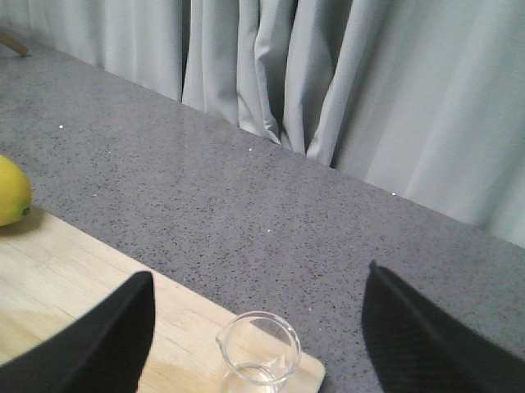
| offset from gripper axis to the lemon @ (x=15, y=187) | left 21.3 cm, down 5.2 cm |
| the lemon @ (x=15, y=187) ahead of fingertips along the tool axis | 23.1 cm |
